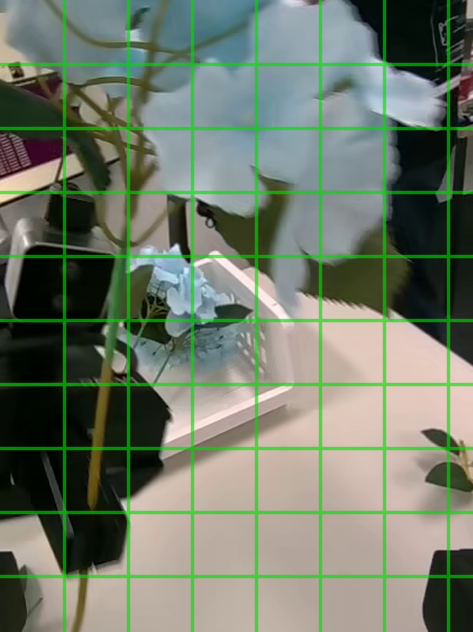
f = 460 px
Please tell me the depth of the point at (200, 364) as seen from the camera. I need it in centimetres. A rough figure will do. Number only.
69
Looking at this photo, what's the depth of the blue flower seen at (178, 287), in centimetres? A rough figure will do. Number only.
59
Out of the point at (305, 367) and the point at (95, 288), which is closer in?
point at (95, 288)
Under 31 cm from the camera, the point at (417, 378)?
No.
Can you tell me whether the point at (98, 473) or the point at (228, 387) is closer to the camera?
point at (98, 473)
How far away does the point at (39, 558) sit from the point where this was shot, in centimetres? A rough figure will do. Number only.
47
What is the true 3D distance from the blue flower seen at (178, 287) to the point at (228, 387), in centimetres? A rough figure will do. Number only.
16
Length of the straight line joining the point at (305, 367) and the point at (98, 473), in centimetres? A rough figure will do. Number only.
51
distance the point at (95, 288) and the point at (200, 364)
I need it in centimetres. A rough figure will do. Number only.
49
